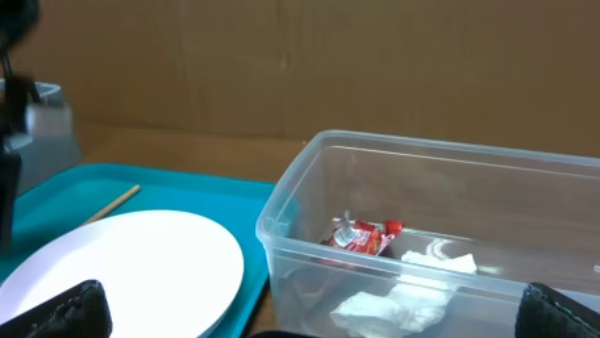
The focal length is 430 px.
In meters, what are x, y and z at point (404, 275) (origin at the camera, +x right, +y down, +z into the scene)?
(0.060, 0.060, 0.244)

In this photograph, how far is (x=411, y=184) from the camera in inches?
16.13

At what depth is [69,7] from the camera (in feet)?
2.05

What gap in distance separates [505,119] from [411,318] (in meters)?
0.40

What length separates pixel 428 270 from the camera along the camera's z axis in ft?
0.79

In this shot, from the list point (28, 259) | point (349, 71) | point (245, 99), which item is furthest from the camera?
point (245, 99)

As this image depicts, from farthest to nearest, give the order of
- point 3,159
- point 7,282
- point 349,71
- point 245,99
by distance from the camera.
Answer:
point 245,99
point 349,71
point 7,282
point 3,159

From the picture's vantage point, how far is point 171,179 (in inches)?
20.19

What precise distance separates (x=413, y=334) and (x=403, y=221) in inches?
6.62

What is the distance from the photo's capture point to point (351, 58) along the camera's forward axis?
57.1 centimetres

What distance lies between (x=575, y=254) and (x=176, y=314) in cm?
35.1

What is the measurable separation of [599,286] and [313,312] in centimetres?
25.1

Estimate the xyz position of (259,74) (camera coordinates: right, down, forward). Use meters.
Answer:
(-0.057, -0.137, 0.610)

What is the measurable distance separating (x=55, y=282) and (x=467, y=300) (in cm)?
31.7

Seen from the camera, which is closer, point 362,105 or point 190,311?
point 190,311

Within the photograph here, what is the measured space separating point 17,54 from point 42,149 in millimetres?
269

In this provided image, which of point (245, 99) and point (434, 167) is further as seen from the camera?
point (245, 99)

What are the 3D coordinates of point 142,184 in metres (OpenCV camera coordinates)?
(-0.188, 0.019, 0.518)

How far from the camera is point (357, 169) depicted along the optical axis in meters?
0.42

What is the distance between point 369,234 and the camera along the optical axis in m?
0.40

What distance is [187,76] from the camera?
63.7 cm

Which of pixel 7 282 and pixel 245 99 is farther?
pixel 245 99

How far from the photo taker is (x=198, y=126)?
2.214ft
